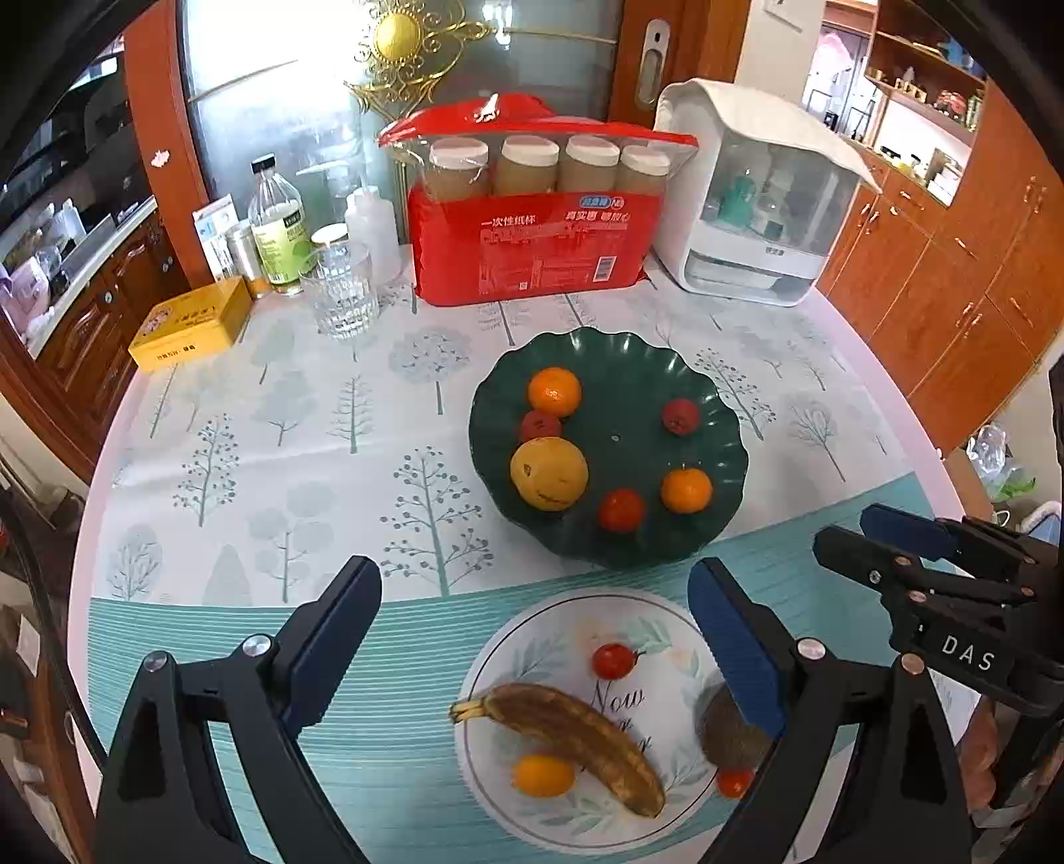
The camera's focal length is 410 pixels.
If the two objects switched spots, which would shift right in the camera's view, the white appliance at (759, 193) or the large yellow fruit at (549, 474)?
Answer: the large yellow fruit
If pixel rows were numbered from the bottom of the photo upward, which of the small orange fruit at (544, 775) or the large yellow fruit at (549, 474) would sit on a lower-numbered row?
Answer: the small orange fruit
